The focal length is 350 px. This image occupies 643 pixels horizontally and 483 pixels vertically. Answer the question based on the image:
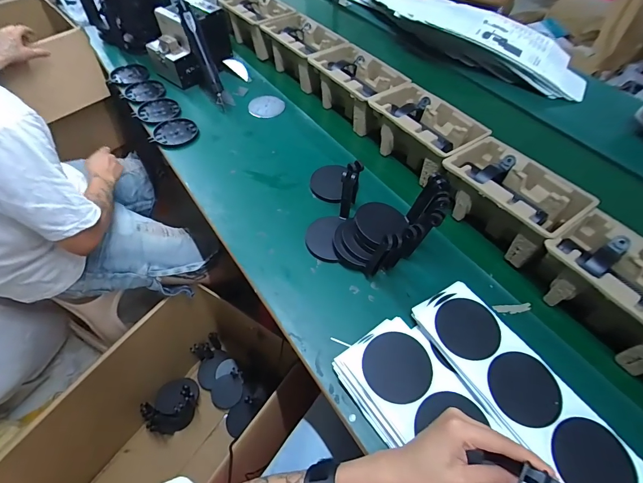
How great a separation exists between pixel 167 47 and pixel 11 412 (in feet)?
3.985

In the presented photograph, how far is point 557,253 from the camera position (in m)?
0.523

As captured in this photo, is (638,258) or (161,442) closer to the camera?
(638,258)

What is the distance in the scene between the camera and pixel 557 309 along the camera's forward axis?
645 millimetres

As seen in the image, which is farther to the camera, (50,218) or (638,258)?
(50,218)

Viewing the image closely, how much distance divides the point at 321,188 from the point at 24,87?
90.9cm

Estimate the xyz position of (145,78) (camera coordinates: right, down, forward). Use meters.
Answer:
(-0.484, -0.447, 0.950)

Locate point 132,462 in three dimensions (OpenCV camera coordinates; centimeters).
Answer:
(-57.5, 67.3, 105.1)

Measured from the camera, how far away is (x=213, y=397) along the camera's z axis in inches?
44.07

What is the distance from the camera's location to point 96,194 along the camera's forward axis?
780mm

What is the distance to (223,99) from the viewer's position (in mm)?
896

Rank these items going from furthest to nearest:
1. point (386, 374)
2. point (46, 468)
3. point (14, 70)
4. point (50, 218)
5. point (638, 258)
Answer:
point (14, 70) > point (46, 468) > point (50, 218) > point (638, 258) > point (386, 374)

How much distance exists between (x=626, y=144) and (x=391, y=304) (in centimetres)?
81.1

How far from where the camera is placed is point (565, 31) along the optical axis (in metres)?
2.061

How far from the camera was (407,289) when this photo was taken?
0.587m

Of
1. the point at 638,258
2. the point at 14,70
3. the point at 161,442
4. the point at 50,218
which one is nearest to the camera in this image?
the point at 638,258

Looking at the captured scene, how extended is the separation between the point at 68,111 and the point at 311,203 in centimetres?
87.7

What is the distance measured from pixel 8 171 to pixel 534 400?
0.859 m

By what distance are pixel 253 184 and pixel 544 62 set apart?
0.926m

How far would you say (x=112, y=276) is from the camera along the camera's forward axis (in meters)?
0.835

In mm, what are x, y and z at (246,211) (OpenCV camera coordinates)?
(-147, -59, 677)

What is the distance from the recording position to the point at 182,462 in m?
1.070

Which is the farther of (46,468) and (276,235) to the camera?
(46,468)
